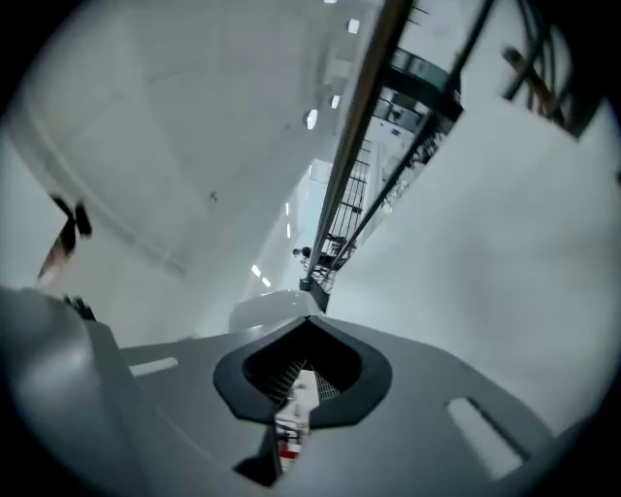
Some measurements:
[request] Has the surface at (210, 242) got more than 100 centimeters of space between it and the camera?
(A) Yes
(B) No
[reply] A
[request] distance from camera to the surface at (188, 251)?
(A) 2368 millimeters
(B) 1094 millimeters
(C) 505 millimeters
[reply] A
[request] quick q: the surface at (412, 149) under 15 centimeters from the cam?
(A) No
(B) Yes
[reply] A
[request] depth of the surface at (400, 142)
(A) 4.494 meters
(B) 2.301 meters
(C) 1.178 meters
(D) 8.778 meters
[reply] A
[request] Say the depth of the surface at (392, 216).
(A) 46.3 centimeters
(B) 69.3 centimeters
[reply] A
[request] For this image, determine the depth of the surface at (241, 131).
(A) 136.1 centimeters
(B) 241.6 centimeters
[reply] B
